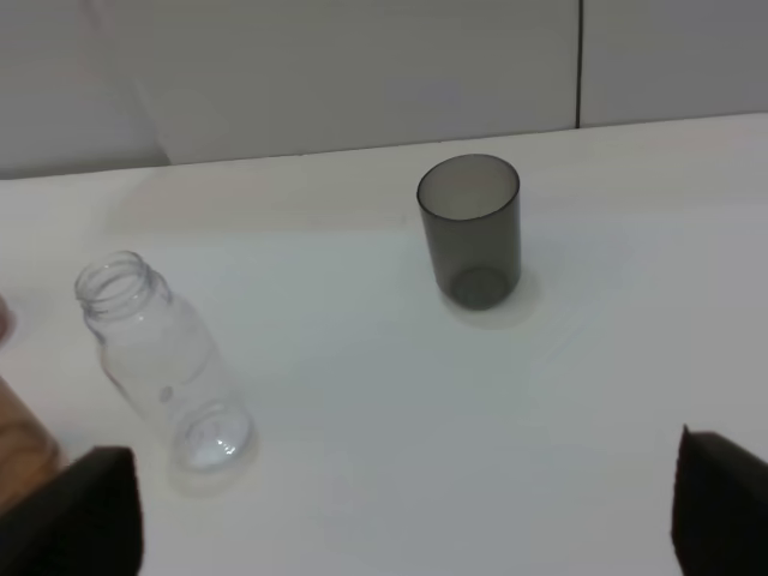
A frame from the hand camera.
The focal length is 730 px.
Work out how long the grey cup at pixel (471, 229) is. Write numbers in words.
one hundred fifteen millimetres
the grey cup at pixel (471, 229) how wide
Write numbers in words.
sixty-seven millimetres
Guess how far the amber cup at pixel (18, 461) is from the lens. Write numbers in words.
four hundred seventy-six millimetres
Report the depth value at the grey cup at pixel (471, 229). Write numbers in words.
four hundred eighty-five millimetres
